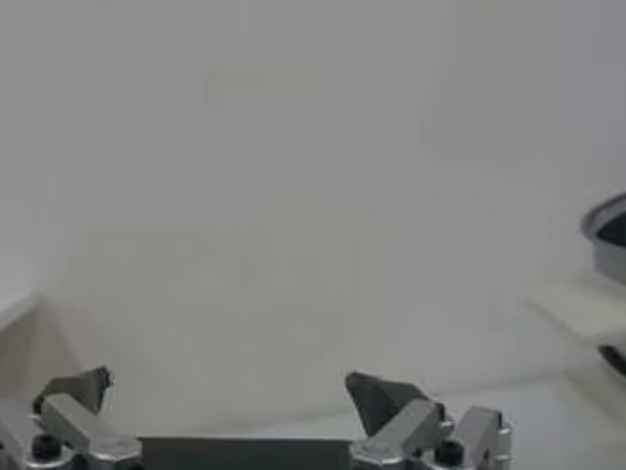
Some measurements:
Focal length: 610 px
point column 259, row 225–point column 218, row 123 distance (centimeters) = 12.1
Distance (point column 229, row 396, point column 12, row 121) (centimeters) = 41.0
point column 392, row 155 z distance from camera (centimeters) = 66.7
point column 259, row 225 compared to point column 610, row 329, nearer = point column 610, row 329
